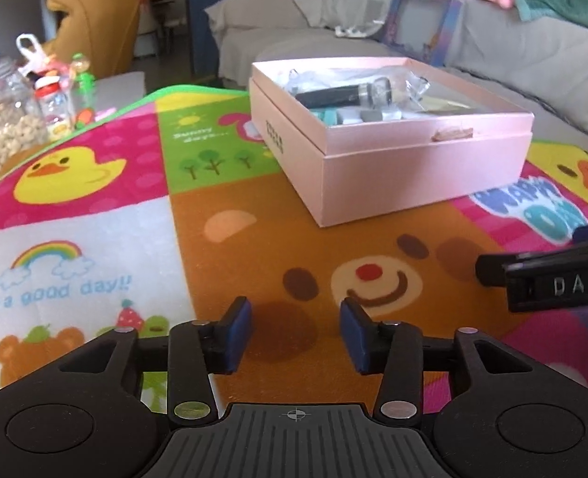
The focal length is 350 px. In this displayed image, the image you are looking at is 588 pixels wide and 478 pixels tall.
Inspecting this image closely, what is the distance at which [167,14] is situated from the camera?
3199mm

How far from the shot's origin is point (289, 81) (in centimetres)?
33.8

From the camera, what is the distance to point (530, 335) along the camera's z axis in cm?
15.2

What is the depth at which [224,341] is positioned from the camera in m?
0.097

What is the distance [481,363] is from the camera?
0.072 meters

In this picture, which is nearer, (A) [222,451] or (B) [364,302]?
(A) [222,451]

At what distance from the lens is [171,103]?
16.20 inches

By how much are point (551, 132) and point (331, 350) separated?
692 millimetres

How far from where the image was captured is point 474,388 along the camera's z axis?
0.064 m

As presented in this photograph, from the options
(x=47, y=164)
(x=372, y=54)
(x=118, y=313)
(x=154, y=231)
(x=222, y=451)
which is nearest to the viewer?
(x=222, y=451)

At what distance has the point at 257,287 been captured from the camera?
0.187 m

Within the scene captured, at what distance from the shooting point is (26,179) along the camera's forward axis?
275 millimetres

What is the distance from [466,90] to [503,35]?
845 mm

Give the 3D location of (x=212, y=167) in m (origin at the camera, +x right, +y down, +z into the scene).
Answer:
(-0.070, -0.061, 0.291)

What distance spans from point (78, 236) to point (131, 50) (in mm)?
2174

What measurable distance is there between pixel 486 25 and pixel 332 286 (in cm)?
114.6

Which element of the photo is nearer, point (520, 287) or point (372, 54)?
point (520, 287)

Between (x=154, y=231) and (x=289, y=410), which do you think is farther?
(x=154, y=231)

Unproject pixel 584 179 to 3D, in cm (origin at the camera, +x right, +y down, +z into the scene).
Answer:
(36.2, -6.9, 31.8)

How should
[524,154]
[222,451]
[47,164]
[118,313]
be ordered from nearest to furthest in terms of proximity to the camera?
1. [222,451]
2. [118,313]
3. [524,154]
4. [47,164]

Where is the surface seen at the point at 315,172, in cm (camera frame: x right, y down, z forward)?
(1.3, -4.0, 21.1)

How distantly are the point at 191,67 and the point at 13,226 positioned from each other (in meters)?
2.224

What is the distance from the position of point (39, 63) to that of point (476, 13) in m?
1.446
